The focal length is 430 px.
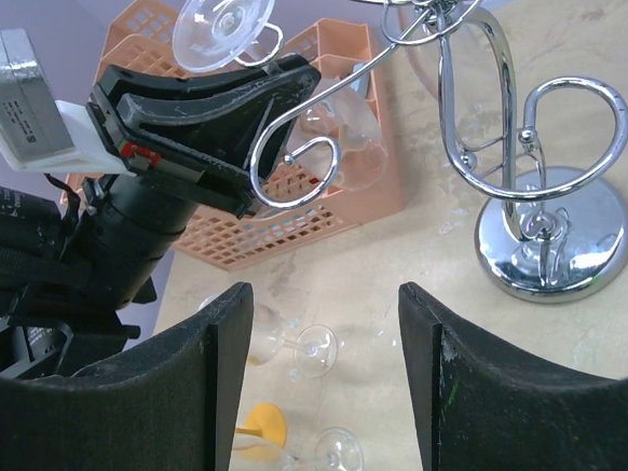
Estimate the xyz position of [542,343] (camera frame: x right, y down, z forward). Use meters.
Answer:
(0.223, 0.105, 0.401)

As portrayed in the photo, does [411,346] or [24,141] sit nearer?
[411,346]

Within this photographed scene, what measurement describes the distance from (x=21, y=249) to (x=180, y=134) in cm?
10.8

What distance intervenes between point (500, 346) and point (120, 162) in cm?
20.2

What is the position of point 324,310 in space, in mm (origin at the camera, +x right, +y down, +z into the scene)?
(14, 102, 569)

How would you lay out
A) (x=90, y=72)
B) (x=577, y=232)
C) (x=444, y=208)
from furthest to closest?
(x=90, y=72)
(x=444, y=208)
(x=577, y=232)

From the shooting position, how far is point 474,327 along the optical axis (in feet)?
0.329

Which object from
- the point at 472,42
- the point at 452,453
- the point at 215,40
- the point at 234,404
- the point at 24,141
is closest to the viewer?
the point at 452,453

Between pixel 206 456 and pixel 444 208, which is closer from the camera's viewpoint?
pixel 206 456

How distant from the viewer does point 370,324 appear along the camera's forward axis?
0.520m

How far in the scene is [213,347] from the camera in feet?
0.325

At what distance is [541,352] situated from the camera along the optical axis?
39.9cm

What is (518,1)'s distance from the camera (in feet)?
1.864

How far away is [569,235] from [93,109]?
16.18 inches

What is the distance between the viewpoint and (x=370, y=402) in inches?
19.01

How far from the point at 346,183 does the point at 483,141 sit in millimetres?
261

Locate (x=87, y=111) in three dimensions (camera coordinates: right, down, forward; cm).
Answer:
(-12.2, -6.7, 23.3)

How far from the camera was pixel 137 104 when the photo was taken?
0.711ft

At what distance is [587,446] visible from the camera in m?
0.046

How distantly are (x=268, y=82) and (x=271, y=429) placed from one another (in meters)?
0.448

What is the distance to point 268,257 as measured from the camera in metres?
0.666

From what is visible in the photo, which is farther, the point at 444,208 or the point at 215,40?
the point at 444,208

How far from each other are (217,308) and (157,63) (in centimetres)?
62.0
